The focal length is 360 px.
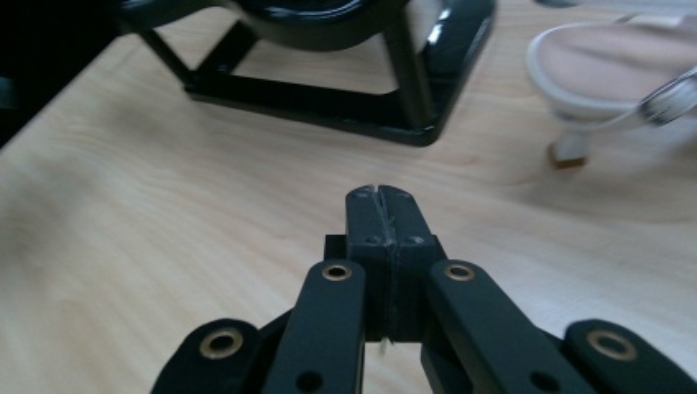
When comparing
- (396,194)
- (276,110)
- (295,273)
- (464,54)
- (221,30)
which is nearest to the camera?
(396,194)

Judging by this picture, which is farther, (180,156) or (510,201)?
(180,156)

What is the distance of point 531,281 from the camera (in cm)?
16.9

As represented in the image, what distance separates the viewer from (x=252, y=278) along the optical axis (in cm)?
22.6

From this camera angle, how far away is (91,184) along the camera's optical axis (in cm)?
34.6

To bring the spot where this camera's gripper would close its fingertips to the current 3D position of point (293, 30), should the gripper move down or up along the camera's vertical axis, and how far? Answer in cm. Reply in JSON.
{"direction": "up", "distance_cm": 8.4}

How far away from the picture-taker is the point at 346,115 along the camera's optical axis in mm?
254

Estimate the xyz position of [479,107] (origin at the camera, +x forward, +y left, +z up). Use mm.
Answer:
(230, -85, 58)

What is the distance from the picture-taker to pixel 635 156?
181 mm

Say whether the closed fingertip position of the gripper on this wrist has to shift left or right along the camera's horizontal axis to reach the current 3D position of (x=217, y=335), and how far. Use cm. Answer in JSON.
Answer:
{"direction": "left", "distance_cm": 3.0}

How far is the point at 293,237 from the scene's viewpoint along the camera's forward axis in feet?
0.756

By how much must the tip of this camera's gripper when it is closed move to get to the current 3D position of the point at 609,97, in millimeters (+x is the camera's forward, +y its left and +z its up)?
(22, -90, 44)

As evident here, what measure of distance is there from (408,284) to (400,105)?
0.583ft

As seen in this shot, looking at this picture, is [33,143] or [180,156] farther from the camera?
[33,143]

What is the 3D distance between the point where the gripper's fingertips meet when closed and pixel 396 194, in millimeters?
16

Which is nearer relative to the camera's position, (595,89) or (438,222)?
(595,89)

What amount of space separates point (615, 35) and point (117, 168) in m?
0.390

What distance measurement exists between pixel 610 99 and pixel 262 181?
211mm

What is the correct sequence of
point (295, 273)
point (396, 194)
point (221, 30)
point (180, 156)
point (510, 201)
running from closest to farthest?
point (396, 194)
point (510, 201)
point (295, 273)
point (180, 156)
point (221, 30)

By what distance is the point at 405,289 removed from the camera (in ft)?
0.268

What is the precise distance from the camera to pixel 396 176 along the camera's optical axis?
0.226 m

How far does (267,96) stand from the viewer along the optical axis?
11.78 inches

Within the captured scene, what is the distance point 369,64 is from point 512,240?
0.181m

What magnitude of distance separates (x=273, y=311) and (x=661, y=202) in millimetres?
206

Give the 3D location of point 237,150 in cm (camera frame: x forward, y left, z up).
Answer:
(29.5, 9.1, 3.8)

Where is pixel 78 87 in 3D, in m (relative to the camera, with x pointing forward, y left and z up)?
(0.477, 0.363, 0.147)

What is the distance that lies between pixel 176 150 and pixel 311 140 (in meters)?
0.140
